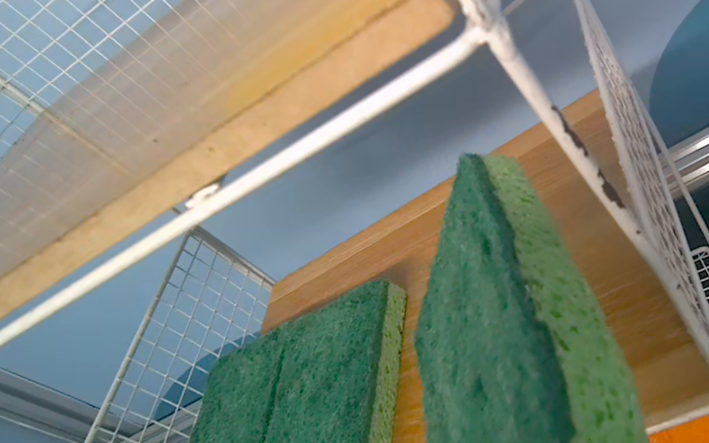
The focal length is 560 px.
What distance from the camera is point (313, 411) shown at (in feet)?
1.008

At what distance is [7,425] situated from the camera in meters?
0.822

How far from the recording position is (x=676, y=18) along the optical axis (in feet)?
1.252

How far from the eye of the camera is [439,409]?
146 mm

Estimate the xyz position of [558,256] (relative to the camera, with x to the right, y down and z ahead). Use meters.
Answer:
(0.048, 0.007, 0.125)

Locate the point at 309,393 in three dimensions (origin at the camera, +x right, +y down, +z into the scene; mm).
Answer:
(-19, 85, 319)

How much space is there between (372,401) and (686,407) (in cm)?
15.0

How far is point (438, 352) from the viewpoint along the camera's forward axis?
6.06 inches

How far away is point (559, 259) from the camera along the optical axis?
0.124m

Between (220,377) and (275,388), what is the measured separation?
63 mm

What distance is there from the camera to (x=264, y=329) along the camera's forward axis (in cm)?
44.4

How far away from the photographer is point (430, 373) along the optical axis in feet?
0.518

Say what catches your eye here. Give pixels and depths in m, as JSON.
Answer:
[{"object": "tilted green sponge", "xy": [502, 373], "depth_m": 0.111}]
